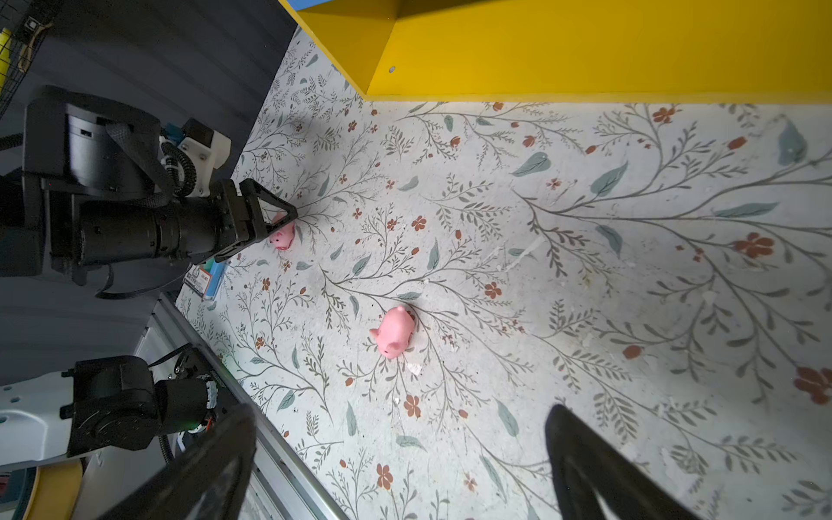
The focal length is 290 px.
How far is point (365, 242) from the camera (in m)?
0.350
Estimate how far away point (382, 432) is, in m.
0.276
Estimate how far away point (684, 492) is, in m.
0.170
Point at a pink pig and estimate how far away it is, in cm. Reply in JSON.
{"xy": [394, 331], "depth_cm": 27.0}
